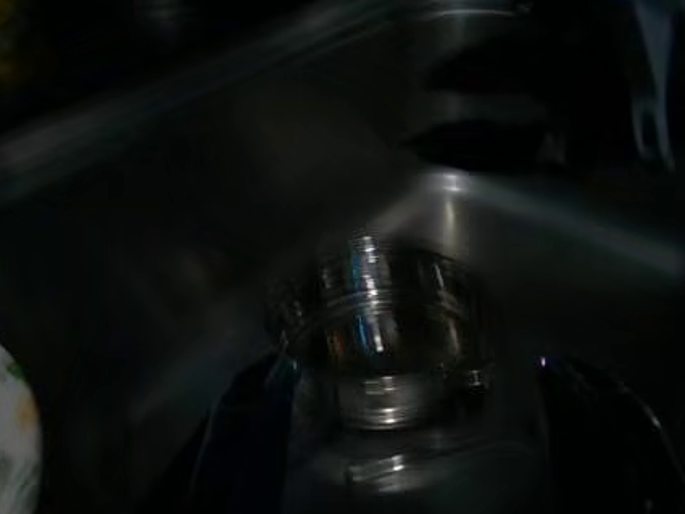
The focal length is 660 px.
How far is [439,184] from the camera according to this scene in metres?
0.610

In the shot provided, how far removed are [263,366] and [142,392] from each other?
1.189 ft

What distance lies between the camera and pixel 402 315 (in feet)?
1.642

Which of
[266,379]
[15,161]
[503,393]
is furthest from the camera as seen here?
[503,393]

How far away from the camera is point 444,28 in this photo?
0.555 metres

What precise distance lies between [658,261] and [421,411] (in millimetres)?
237

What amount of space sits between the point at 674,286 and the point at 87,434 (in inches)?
17.30

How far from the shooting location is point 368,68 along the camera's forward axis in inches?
20.66

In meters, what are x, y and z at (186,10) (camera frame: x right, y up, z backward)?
(-0.108, 0.171, -0.475)

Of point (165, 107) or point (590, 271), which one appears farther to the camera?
point (590, 271)

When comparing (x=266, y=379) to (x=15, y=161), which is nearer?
(x=266, y=379)

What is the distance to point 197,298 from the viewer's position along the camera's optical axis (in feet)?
1.553

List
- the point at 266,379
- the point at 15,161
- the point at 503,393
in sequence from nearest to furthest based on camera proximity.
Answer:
the point at 266,379 → the point at 15,161 → the point at 503,393

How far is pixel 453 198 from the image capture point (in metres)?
0.610

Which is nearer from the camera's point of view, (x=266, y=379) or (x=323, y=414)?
(x=266, y=379)

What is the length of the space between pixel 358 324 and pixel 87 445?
204 millimetres

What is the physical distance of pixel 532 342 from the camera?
0.516 metres

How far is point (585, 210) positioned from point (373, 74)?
0.218m

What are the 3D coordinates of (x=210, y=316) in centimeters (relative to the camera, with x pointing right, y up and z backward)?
(-9.6, -4.4, -48.4)

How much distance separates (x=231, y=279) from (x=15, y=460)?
32.5 cm

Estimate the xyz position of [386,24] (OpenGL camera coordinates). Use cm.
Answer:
(3.5, 18.2, -52.9)

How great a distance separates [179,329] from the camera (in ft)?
1.524

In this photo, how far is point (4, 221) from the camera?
14.19 inches
